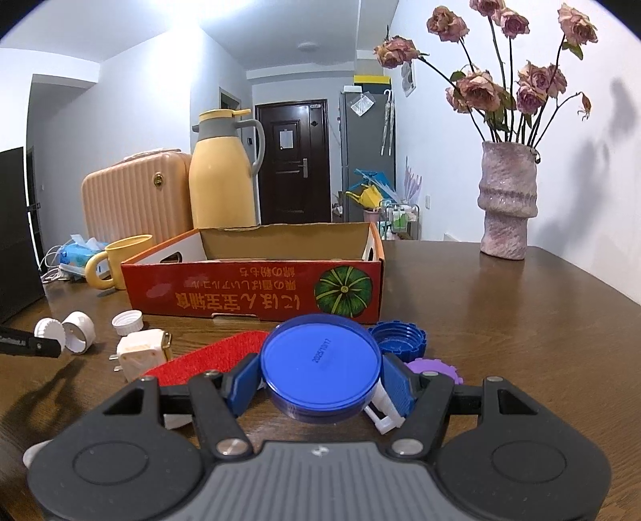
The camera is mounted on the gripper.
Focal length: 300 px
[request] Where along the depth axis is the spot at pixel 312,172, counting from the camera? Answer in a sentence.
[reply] Its depth is about 4.41 m.
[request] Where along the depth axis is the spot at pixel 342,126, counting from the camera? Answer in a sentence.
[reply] Its depth is about 2.72 m.
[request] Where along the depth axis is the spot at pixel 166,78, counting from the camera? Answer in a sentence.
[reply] Its depth is about 2.12 m.
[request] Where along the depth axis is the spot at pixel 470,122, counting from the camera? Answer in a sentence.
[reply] Its depth is about 1.03 m.
